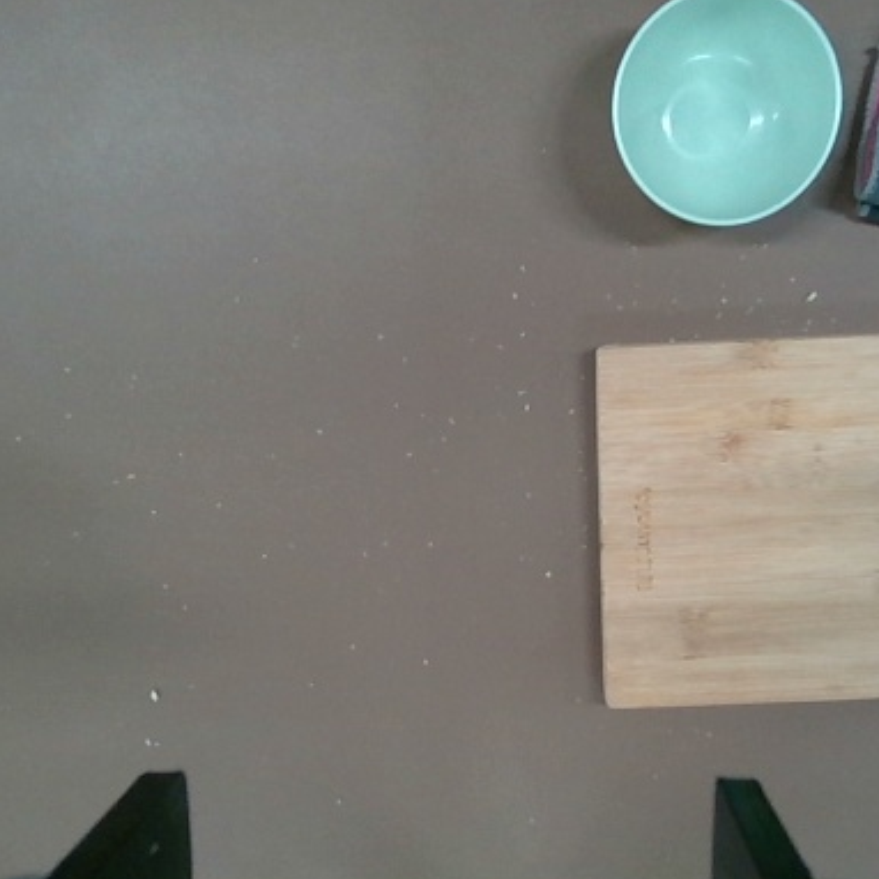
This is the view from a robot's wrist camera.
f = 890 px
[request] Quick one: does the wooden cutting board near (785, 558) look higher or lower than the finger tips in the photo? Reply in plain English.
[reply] In the photo, the wooden cutting board near (785, 558) appears higher than the finger tips.
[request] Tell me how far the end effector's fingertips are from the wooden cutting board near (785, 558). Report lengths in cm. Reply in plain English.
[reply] Distance from the fingertips to the wooden cutting board: 43.8 centimetres.
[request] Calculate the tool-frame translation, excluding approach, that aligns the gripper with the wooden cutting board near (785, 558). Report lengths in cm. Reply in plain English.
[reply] It's 18.3 centimetres right and 3.9 centimetres down in the gripper's frame.
